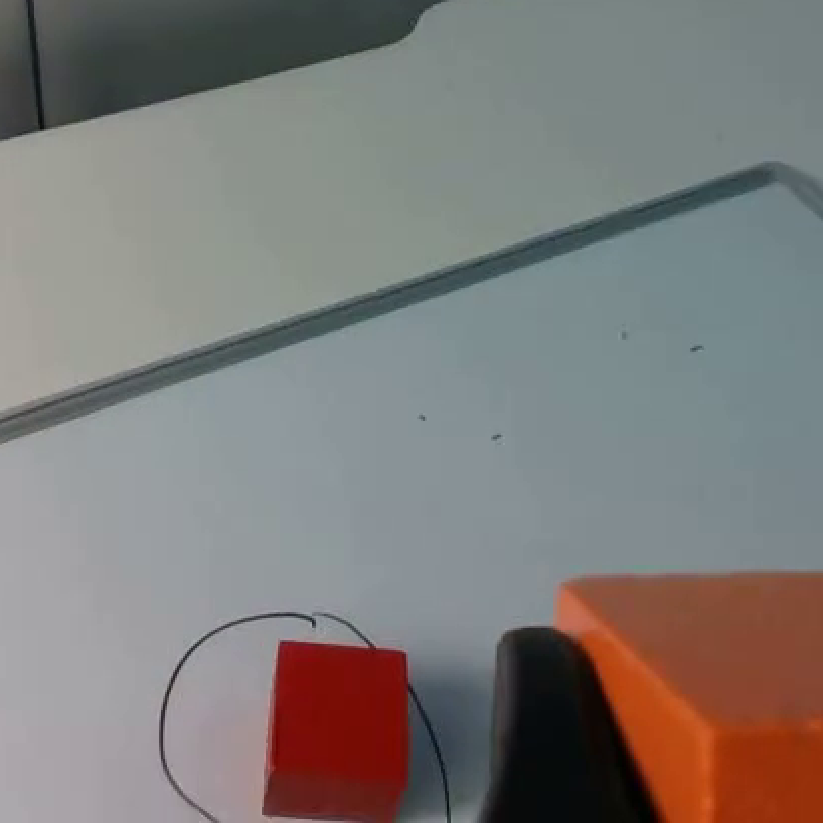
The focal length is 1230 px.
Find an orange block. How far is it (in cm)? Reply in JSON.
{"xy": [775, 697], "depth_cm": 9.1}
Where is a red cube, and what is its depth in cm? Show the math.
Location: (339, 711)
Edge pixels: (270, 728), (407, 737)
Size in pixels = √((407 - 270)² + (737 - 728)²) = 137 px
Actual size ≈ 4.9 cm
Depth = focal length · actual size / size in pixels = 1230 · 4.9 / 137 = 44.0 cm
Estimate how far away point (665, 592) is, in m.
0.13
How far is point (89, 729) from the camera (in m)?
0.48
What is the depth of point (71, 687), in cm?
49.6
